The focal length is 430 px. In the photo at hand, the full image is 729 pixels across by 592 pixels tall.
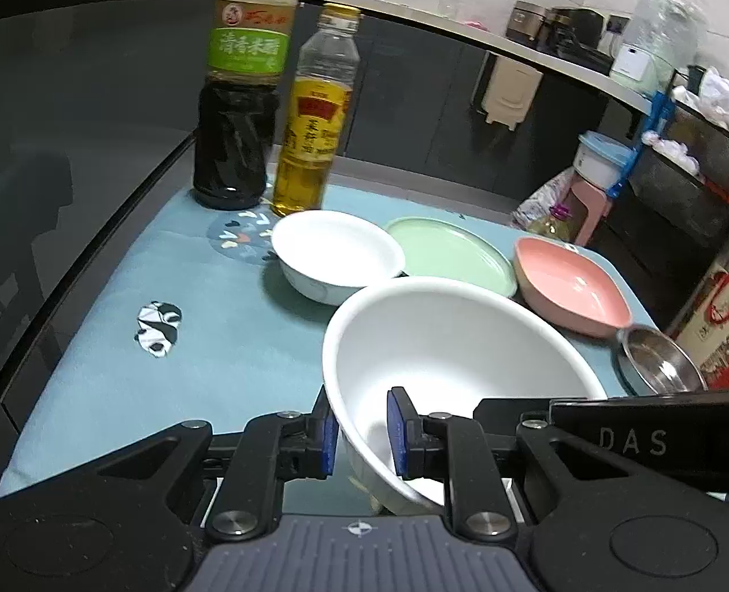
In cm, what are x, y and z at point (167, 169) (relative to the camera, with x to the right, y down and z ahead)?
(-35.2, -22.7, 70.0)

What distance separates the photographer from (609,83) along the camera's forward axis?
1055mm

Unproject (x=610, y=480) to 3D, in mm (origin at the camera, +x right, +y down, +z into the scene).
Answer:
(45, 34, 65)

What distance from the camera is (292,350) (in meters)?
0.293

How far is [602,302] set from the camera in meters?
0.442

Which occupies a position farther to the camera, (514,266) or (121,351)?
(514,266)

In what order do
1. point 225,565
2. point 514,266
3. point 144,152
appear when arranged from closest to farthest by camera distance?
1. point 225,565
2. point 514,266
3. point 144,152

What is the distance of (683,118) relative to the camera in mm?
826

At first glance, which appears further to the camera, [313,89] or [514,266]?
[514,266]

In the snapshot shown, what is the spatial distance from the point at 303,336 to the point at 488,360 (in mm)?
153

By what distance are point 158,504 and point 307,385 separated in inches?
8.45

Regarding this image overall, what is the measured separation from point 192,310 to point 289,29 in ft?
0.840

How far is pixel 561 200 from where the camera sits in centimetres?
138.2

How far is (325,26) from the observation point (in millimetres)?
324

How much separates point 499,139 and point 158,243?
162.6 cm

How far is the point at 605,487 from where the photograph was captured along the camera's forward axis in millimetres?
63

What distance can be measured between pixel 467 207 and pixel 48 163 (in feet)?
5.645

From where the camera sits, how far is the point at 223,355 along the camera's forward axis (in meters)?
0.273

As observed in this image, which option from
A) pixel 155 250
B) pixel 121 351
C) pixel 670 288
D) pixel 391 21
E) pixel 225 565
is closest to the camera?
pixel 225 565

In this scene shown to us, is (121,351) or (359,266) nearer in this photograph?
(121,351)

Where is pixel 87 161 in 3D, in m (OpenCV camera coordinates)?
(-0.312, -0.152, 0.399)

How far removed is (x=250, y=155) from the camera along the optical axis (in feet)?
1.267

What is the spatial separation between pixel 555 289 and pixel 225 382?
14.25 inches
